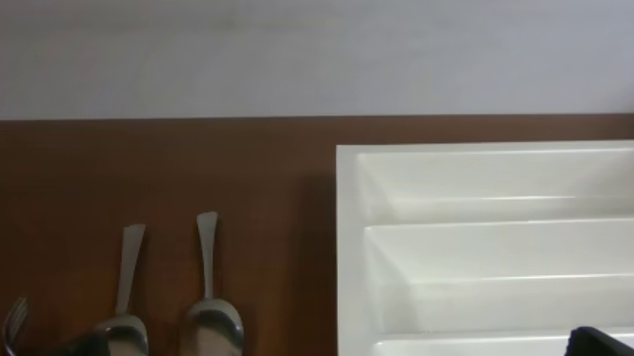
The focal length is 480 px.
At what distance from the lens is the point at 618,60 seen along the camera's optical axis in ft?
1.852

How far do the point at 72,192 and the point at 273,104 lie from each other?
0.852 ft

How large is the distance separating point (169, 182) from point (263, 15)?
231 mm

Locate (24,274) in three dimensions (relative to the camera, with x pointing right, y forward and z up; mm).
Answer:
(-233, 390, -78)

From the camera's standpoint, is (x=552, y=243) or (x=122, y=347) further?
(x=552, y=243)

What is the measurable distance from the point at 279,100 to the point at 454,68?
22.6 cm

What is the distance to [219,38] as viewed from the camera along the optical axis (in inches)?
23.48

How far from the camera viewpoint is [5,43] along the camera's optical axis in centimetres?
62.1

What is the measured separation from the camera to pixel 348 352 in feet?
0.792

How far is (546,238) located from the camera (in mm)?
334

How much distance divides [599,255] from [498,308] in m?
0.087

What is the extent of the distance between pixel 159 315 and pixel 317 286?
0.115 meters

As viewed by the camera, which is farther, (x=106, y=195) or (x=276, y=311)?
(x=106, y=195)

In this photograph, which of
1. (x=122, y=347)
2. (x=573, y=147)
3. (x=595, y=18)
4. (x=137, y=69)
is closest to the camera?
(x=122, y=347)

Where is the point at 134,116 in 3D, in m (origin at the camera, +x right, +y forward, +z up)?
(-0.245, 0.656, 0.083)

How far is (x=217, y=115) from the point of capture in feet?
2.115

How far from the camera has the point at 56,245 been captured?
0.421 metres

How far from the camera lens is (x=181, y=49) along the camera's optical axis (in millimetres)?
606

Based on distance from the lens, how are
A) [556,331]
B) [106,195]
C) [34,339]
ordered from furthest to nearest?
[106,195] → [34,339] → [556,331]

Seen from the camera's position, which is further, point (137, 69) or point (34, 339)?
point (137, 69)

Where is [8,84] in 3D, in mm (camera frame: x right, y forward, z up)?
(-405, 647, 123)

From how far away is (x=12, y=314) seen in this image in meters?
0.342

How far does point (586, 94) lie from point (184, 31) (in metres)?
0.510
